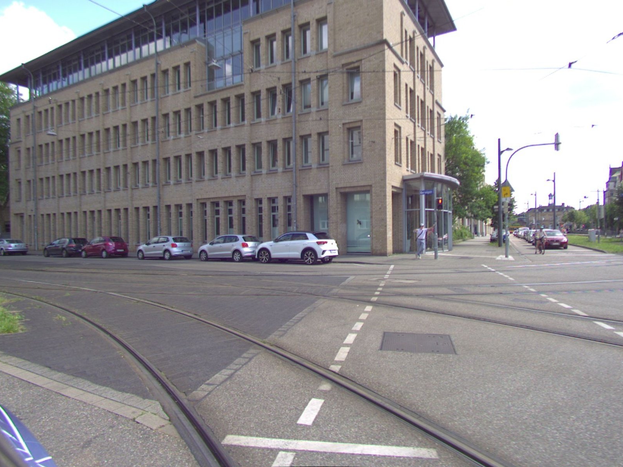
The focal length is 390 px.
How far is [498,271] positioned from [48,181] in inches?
1657

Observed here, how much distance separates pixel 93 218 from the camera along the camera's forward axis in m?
35.5

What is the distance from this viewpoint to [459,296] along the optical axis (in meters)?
8.55

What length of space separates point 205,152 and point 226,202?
3.79m

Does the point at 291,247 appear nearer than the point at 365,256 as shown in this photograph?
Yes

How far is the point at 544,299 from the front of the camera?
25.7 ft

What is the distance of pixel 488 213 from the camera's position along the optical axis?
112ft

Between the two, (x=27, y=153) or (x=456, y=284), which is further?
(x=27, y=153)

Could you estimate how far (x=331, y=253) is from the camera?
1792 cm

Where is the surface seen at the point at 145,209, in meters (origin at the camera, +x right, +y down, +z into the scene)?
(-13.33, -1.88, 31.45)

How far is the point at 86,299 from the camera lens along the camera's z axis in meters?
8.98

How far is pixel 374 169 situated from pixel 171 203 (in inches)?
647

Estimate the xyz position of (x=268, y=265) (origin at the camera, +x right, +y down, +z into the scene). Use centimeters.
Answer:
(-197, 143, 1796)

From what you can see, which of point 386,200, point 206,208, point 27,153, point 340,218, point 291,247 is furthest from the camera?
point 27,153

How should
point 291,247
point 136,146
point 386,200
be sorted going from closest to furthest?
1. point 291,247
2. point 386,200
3. point 136,146

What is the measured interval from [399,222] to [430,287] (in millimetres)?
13361

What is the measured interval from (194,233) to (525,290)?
23.2m

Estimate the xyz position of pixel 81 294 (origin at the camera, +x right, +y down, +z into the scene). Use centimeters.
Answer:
(-575, 149, 988)

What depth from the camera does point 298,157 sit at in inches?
925

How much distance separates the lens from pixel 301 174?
23.4 meters

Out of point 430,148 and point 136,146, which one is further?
point 136,146

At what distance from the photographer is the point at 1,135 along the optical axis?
4432 cm

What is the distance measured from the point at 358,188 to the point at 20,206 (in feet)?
127
